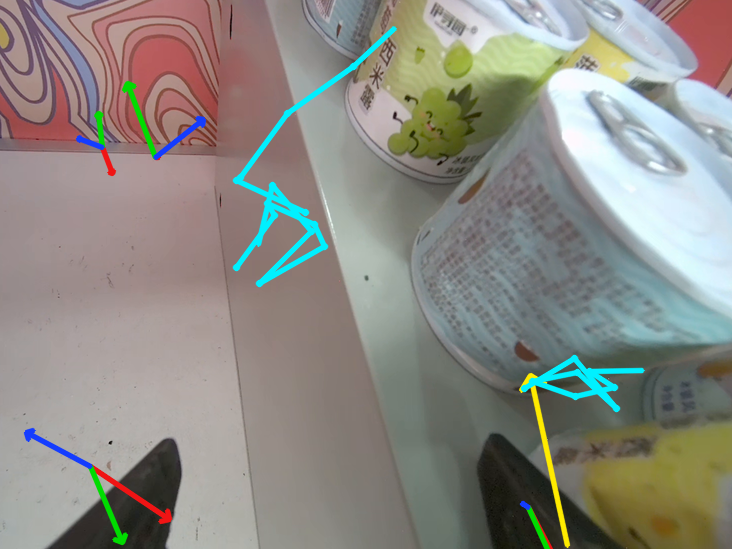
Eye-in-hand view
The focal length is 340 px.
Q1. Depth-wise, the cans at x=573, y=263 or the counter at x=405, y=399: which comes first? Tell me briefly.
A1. The cans is in front.

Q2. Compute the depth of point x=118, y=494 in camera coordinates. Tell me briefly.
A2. Roughly 6.9 centimetres from the viewpoint.

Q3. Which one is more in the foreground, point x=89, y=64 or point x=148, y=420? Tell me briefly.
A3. Point x=148, y=420 is closest.

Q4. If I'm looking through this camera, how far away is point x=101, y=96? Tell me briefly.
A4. Roughly 44.2 centimetres.

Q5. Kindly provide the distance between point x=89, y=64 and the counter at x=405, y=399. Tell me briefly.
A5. It's about 57.2 centimetres.

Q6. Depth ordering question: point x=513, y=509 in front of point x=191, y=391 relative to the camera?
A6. yes

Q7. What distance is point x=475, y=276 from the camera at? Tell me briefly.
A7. Looks like 10.2 centimetres.

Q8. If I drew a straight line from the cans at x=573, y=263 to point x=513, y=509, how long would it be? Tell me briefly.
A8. Best guess: 5.2 centimetres.

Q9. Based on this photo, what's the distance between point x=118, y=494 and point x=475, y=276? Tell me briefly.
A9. About 10.2 centimetres apart.

